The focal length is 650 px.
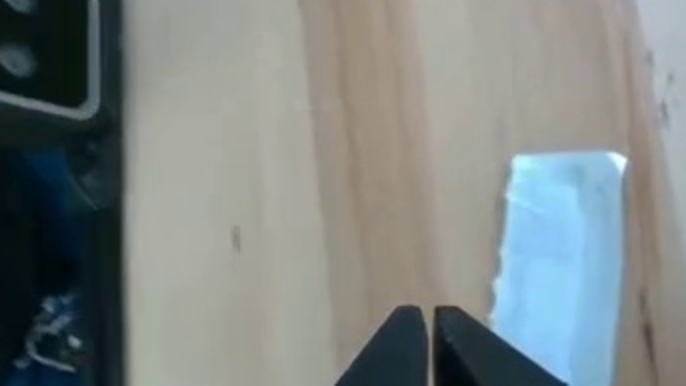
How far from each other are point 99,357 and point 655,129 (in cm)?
15.3

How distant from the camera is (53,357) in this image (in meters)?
0.500

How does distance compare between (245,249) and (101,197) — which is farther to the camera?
(101,197)

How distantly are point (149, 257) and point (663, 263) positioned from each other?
0.129m

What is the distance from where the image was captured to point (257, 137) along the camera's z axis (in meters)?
0.162

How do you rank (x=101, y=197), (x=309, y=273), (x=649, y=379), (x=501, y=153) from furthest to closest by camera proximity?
(x=101, y=197) > (x=309, y=273) > (x=501, y=153) > (x=649, y=379)

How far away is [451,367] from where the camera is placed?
89 mm

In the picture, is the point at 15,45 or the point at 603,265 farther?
the point at 15,45

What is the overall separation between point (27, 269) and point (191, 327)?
15.18 inches

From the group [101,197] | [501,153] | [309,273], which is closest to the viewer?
[501,153]

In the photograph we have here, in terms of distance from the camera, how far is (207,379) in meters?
0.159

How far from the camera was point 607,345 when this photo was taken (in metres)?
0.106

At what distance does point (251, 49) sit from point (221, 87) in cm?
1.3

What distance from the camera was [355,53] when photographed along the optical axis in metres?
0.149

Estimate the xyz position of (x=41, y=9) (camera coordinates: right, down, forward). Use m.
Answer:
(-0.079, -0.048, 0.180)

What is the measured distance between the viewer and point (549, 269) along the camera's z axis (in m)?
0.114

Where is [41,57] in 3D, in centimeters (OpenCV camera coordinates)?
(-7.8, -3.5, 17.6)

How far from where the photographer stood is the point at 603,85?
11.5 centimetres

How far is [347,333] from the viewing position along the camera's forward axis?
0.452ft

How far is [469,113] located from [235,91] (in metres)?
0.067

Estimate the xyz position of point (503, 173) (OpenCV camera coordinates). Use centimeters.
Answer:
(3.1, -0.4, 12.3)

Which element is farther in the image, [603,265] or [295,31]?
[295,31]
